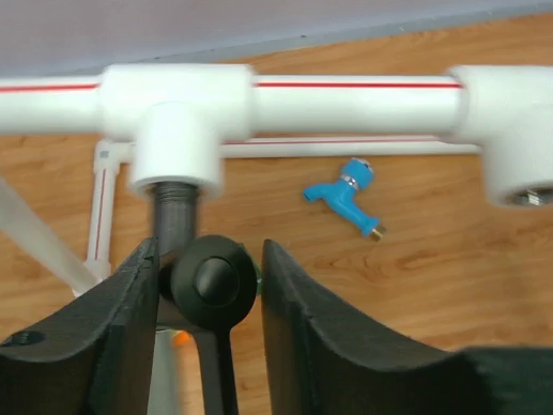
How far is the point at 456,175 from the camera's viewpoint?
0.638 m

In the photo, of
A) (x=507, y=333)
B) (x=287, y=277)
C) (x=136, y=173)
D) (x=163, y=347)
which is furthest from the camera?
(x=507, y=333)

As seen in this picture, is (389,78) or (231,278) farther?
(389,78)

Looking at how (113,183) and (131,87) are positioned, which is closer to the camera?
(131,87)

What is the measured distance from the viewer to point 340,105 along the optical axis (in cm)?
19.4

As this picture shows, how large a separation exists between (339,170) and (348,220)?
0.071m

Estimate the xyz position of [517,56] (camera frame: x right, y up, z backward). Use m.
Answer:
(0.355, 0.226, -0.726)

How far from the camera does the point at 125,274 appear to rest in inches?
4.17

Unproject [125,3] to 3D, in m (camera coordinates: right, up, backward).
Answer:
(-0.199, 0.270, -0.581)

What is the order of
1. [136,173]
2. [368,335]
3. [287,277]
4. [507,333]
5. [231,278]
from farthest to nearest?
1. [507,333]
2. [136,173]
3. [231,278]
4. [287,277]
5. [368,335]

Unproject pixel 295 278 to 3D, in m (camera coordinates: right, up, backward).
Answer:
(0.004, -0.017, -0.111)

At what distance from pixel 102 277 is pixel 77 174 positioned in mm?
157

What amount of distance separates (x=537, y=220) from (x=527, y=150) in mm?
492

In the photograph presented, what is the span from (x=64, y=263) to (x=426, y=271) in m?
0.414

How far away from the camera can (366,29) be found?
0.725 metres

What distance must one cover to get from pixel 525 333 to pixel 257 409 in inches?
12.54

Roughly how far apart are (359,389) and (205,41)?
694mm

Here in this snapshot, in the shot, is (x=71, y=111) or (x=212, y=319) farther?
(x=71, y=111)

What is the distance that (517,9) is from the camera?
30.08 inches

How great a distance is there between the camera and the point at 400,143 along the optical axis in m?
0.628

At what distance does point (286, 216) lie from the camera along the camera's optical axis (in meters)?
0.594

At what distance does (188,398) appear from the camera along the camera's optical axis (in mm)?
502

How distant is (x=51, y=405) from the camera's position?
0.050 meters
